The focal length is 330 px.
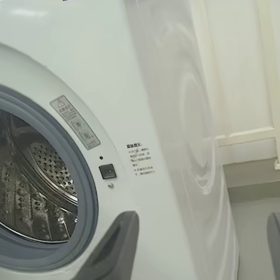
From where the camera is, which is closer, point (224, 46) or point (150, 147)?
point (150, 147)

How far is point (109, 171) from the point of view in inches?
19.48

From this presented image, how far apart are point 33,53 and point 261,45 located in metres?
1.056

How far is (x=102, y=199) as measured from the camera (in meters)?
0.515

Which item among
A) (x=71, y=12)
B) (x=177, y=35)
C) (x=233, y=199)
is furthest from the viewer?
(x=233, y=199)

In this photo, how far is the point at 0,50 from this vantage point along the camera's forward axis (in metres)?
0.492

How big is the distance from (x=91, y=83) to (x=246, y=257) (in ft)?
2.375

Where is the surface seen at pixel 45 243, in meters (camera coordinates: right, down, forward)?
(-0.185, 0.202, 0.649)

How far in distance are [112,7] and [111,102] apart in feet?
0.350

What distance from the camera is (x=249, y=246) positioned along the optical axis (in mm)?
954

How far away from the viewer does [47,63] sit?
45.6cm

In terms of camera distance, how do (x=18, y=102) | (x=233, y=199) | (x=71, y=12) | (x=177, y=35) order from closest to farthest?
(x=71, y=12), (x=18, y=102), (x=177, y=35), (x=233, y=199)

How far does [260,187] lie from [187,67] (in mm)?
756

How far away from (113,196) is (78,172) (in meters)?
0.063

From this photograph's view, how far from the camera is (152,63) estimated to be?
0.462 metres

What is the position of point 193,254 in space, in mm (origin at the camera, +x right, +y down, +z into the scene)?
(78, 174, 476)

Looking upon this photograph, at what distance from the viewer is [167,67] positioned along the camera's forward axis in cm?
52.5

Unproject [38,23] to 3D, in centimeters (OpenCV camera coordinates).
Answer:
(-12.0, -13.7, 44.5)

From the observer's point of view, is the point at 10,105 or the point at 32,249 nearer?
the point at 10,105

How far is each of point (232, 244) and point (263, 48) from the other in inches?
29.72

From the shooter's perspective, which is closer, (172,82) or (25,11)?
(25,11)

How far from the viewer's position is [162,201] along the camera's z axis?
46.0 cm

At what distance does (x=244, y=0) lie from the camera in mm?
1281
